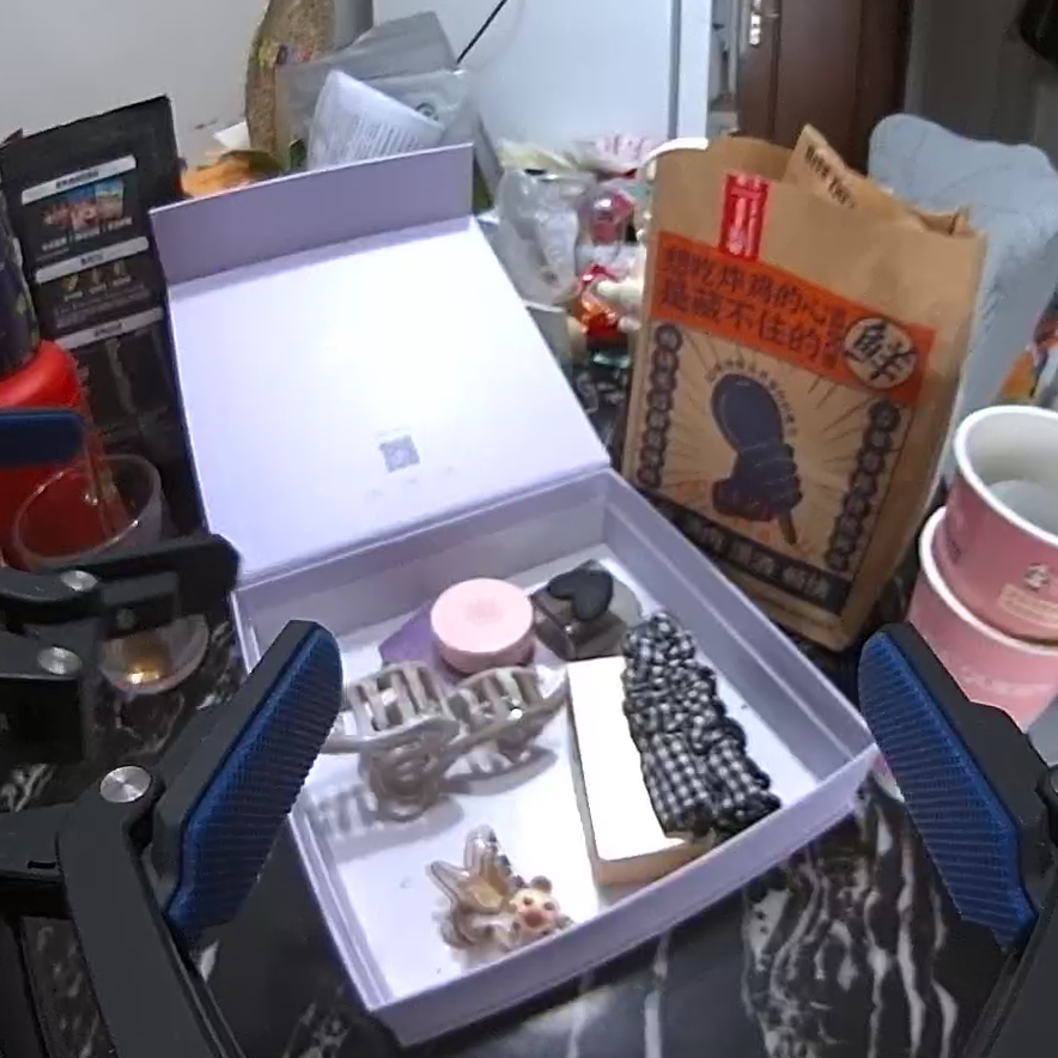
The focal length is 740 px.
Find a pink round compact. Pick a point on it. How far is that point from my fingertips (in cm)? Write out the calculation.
Where the fingertips would meet: at (607, 625), depth ≈ 12.9 cm
Pink round compact: at (480, 620), depth ≈ 34.0 cm
Forward = object depth − fingertip depth = 34.0 − 12.9 = 21.1 cm
Right of the fingertips ≈ -5.9 cm
Down from the fingertips ≈ 5.8 cm
Straight-line distance = √(forward² + right² + down²) = √(21.1² + (-5.9)² + 5.8²) = 22.7 cm
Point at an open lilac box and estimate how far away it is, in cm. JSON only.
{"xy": [486, 995], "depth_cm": 19.7}
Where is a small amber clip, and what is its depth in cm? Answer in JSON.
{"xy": [492, 899], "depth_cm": 23.2}
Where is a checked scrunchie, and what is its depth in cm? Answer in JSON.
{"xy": [695, 737], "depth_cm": 26.7}
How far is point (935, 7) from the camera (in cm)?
286.1
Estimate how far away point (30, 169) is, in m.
0.347
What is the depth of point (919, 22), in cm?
308.2
